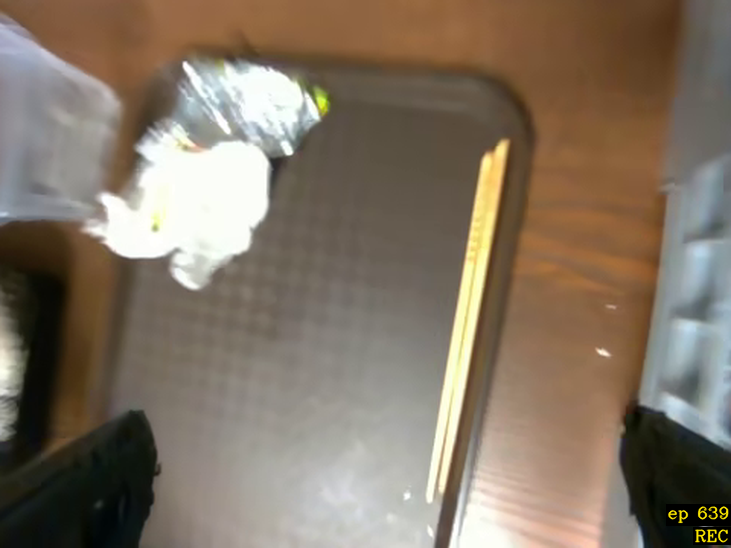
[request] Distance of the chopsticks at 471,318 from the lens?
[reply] Around 33.0 cm.
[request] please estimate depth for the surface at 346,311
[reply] Close to 35.3 cm.
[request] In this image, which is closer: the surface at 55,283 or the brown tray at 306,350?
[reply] That would be the brown tray at 306,350.
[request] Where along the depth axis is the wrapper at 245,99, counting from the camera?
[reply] It's about 34.6 cm away.
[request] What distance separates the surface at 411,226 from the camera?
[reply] About 33.9 cm.
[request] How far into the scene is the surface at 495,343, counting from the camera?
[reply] Close to 32.9 cm.
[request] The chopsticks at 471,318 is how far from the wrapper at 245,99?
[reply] About 21.7 cm apart.
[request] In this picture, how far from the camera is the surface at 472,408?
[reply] Close to 33.2 cm.
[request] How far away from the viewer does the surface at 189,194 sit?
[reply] Depth: 33.9 cm.
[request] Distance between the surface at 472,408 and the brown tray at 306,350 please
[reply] Estimated: 12.4 cm.
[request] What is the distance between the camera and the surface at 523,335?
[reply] About 32.5 cm.
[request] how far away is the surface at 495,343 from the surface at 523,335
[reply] Roughly 1.9 cm in a straight line.
